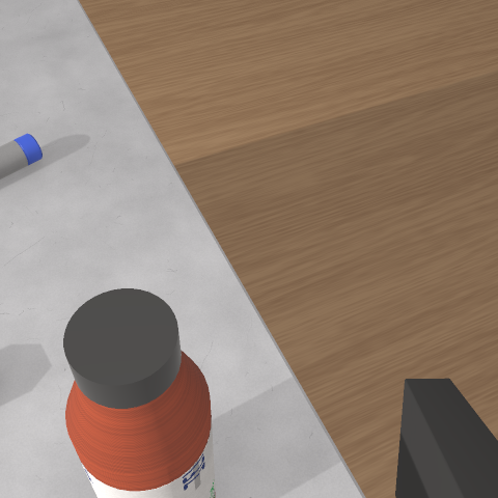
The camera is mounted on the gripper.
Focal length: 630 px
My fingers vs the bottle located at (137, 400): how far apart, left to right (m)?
From here, 0.02 m left.
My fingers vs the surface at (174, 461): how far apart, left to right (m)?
From here, 0.01 m left.
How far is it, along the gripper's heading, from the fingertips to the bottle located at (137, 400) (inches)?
About 3 in along the axis.
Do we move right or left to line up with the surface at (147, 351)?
Going by the photo, left.
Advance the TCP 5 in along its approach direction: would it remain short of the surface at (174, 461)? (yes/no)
no
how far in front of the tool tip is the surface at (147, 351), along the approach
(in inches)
It's 3 in.
